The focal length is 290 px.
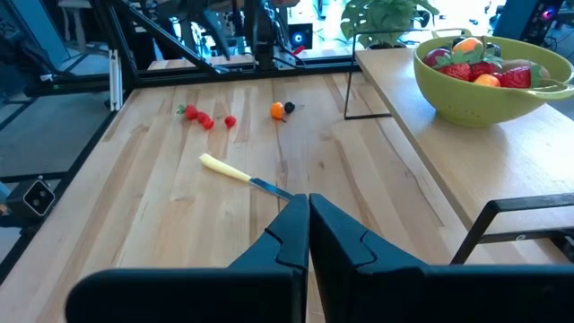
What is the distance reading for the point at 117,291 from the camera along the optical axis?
33mm

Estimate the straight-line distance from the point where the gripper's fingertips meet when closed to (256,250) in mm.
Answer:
47

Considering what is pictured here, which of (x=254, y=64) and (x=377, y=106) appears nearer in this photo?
(x=377, y=106)

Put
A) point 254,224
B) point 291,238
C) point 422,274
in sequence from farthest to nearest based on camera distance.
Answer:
point 254,224, point 291,238, point 422,274

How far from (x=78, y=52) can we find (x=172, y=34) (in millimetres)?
267

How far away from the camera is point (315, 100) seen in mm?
693

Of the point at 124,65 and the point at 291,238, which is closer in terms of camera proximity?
the point at 291,238

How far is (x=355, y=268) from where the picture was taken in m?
0.060

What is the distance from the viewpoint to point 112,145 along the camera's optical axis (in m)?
0.585

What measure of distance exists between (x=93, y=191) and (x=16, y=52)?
1.574 feet

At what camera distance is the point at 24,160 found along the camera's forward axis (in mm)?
591

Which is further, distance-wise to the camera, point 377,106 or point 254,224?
point 377,106

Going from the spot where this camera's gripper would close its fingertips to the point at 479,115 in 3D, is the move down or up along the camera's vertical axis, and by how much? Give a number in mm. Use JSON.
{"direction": "up", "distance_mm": 65}

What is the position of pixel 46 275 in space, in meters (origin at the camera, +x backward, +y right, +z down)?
(-0.375, -0.310, 0.150)

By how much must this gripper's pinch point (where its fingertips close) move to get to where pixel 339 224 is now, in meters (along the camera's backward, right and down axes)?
(0.030, 0.004, -0.001)

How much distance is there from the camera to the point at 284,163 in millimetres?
523

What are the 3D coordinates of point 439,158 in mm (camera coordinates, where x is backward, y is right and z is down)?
(-305, 162, -2)

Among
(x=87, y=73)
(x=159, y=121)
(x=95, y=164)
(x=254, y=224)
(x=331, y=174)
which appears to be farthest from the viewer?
(x=87, y=73)

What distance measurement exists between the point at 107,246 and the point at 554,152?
1.831 feet

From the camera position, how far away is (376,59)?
1.637 ft

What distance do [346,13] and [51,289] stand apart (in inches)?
28.88

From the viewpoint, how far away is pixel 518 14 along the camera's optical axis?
1.679 metres

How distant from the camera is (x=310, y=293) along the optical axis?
1.136 feet

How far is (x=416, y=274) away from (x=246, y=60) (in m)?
0.873

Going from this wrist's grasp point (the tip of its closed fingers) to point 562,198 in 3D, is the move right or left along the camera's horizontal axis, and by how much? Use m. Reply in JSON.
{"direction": "right", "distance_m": 0.220}

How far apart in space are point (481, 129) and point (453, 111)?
0.166 ft

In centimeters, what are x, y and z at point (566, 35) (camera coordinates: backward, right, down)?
(-206.0, 200.3, -88.9)
